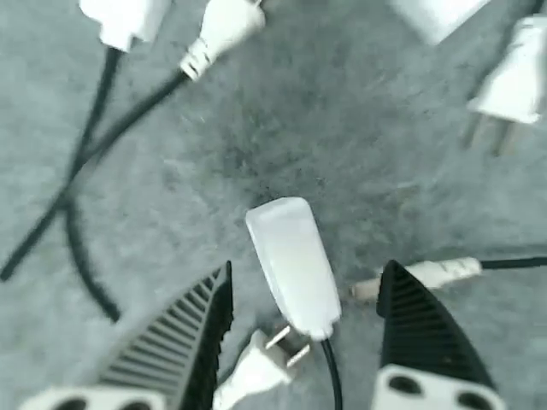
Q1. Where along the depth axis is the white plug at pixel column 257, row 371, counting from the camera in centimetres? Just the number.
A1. 18

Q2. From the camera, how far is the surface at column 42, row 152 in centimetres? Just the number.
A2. 17

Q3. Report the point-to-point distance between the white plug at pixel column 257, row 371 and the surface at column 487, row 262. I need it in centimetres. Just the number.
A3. 11

